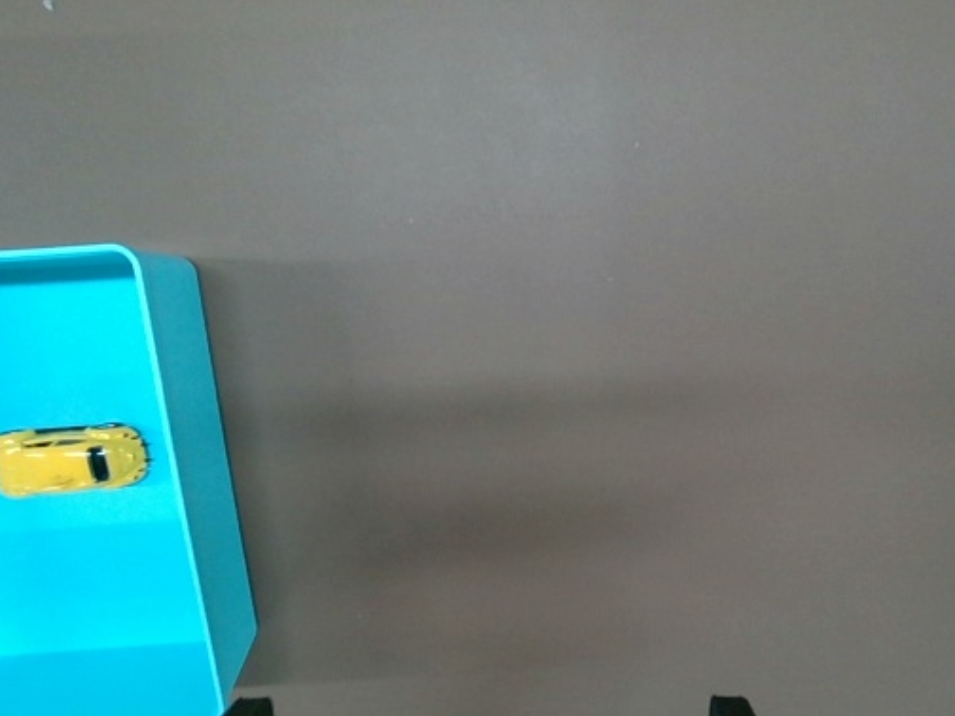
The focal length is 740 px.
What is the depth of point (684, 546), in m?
0.584
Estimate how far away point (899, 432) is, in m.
0.566
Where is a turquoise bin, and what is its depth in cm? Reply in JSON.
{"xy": [90, 614], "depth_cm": 57.7}
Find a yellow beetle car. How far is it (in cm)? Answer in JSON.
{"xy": [38, 461], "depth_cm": 49.6}
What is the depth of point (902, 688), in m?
0.631
